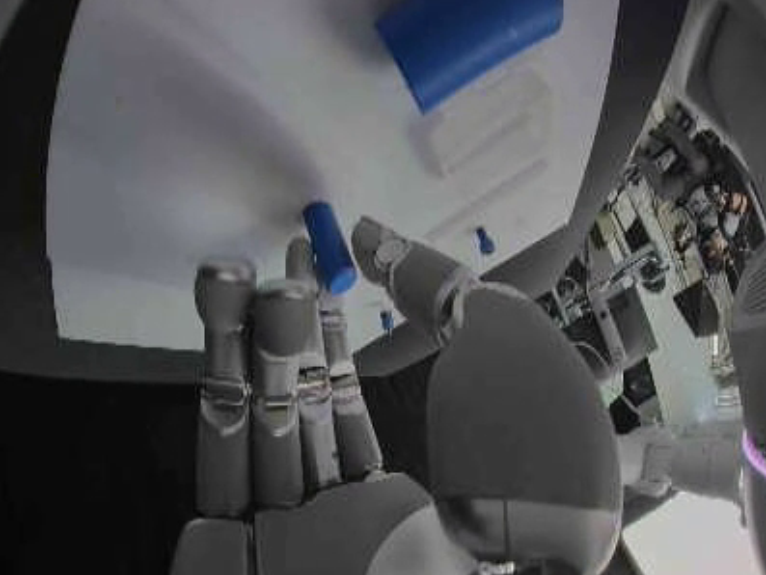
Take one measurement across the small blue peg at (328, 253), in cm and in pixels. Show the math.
Real span ≈ 4.2 cm
Edge pixels: (311, 205), (344, 294)
Apparent span = sqrt((344 - 311)^2 + (294 - 205)^2) = 95 px
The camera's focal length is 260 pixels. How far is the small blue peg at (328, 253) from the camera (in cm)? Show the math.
Distance = focal length * real span / apparent span = 260 * 4.2 / 95 = 11.5 cm
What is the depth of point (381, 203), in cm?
15.9
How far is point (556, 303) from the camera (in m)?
1.14
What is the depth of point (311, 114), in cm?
9.3
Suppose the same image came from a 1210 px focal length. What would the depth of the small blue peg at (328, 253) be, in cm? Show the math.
Distance = focal length * real span / apparent span = 1210 * 4.2 / 95 = 53.5 cm
